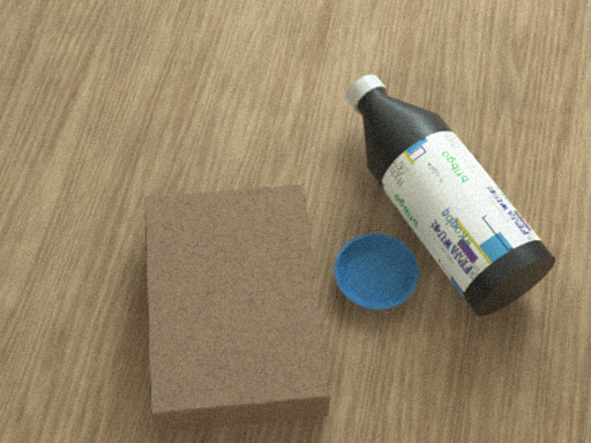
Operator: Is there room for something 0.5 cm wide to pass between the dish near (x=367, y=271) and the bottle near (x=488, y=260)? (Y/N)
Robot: Y
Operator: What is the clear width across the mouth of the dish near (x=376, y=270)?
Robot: 5.8 cm
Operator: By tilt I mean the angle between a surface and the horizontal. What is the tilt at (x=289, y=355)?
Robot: 0 degrees
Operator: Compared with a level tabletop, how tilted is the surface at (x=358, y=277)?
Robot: 0 degrees
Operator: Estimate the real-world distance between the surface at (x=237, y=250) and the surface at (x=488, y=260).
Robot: 17.5 cm
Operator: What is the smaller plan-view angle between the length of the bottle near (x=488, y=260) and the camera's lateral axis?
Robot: 59 degrees
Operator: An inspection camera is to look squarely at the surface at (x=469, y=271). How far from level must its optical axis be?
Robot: 31 degrees
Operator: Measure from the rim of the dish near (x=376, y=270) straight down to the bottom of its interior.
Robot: 0.9 cm
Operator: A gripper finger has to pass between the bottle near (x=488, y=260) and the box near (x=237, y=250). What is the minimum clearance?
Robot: 5.4 cm
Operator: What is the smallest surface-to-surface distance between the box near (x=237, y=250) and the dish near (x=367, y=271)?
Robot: 1.7 cm
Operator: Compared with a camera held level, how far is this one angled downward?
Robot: 61 degrees
